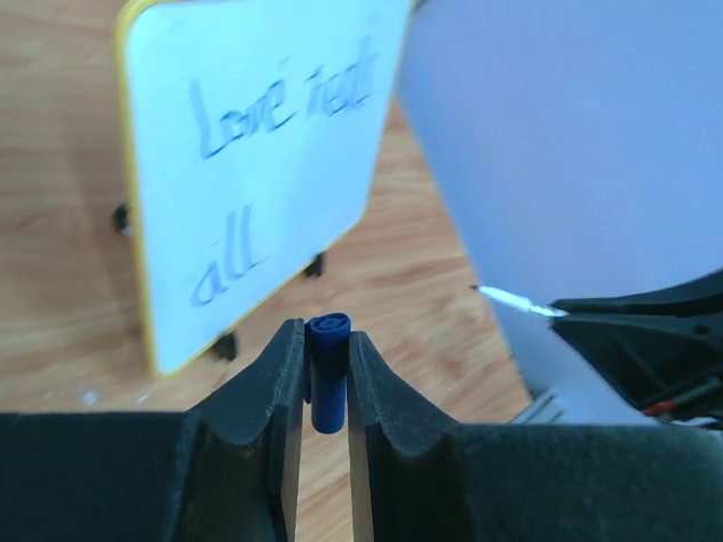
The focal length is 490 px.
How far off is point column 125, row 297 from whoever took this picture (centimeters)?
About 41.0 cm

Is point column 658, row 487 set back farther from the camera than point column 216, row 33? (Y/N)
N

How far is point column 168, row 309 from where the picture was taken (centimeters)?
About 34.4 cm

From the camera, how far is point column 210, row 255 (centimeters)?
About 36.3 cm

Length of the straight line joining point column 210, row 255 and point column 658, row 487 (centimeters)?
About 35.7 cm

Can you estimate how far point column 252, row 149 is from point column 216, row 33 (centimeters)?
About 9.1 cm

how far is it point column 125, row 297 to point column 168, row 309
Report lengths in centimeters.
About 9.3 cm

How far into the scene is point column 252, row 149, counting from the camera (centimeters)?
About 35.1 cm

